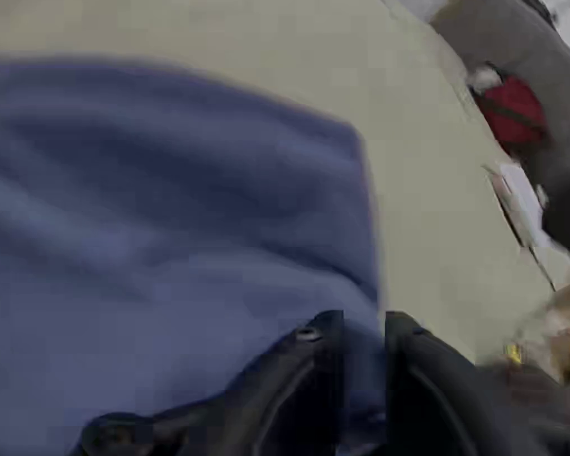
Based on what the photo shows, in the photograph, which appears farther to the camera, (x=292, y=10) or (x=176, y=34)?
(x=292, y=10)

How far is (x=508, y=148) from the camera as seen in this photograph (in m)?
0.669

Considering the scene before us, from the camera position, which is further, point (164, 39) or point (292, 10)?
point (292, 10)

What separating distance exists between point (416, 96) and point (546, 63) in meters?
0.628

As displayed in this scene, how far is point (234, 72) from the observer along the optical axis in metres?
0.238

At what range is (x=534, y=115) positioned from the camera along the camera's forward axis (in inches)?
24.85

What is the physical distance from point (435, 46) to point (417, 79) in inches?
18.72

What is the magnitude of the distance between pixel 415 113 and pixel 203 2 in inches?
12.84

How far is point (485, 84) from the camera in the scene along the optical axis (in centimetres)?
72.9

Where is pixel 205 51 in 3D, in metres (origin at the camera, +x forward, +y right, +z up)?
(0.228, -0.071, 0.137)

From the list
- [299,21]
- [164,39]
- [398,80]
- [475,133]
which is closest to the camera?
[164,39]

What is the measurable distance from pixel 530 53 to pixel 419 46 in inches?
15.96

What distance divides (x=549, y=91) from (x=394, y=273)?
86.4 cm

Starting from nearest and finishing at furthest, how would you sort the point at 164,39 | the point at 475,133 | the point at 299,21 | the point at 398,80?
1. the point at 164,39
2. the point at 299,21
3. the point at 398,80
4. the point at 475,133

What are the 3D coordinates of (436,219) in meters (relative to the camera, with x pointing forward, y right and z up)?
(0.310, 0.159, 0.006)

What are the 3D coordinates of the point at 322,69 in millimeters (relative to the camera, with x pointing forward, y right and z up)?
(319, 35, 174)

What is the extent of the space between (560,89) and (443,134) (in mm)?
582

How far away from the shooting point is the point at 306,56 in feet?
1.030

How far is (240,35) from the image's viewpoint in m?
0.265

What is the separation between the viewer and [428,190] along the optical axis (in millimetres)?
328

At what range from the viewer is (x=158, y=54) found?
0.200 meters

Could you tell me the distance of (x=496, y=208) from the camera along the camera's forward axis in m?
0.430

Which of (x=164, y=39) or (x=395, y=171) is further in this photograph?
(x=395, y=171)
